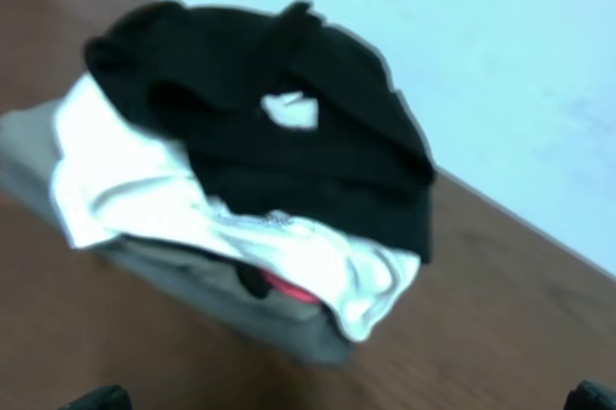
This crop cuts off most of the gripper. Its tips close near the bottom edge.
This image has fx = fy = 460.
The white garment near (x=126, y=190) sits 0.199 metres from the gripper's fingertips.
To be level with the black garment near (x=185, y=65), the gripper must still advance 0.178 metres.
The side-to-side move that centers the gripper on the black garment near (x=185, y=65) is 0.083 metres left.
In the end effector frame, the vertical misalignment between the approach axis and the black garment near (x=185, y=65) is 0.052 metres up.
